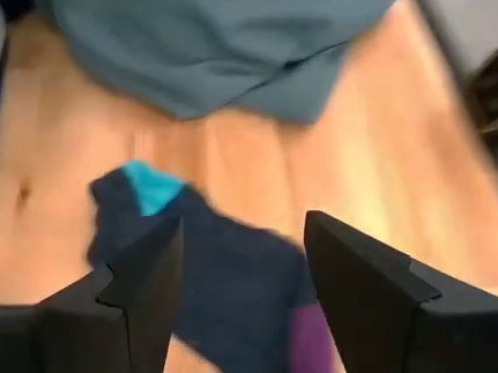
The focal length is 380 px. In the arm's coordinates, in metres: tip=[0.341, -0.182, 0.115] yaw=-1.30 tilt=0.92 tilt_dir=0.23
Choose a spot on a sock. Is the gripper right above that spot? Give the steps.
Sock: at (217, 269)
Spot straight below the gripper: (218, 313)
Gap right in the image ≈ 0.000 m
Gap up in the image ≈ 0.024 m
Image right, in the arm's axes = (cos(yaw), sin(yaw)) = (cos(-1.30), sin(-1.30)) = (0.267, -0.964)
Image up, in the arm's axes = (-sin(yaw), cos(yaw)) = (0.964, 0.267)
Move = gap right × image right + gap up × image up = 0.000 × (0.267, -0.964) + 0.024 × (0.964, 0.267) = (0.023, 0.006) m
Goal = tip + move = (0.341, -0.182) + (0.023, 0.006) = (0.364, -0.176) m
Distance to move = √(0.023² + 0.006²) = 0.024 m
Lined up (within 0.02 m)? 0.024 ≥ 0.02, so no
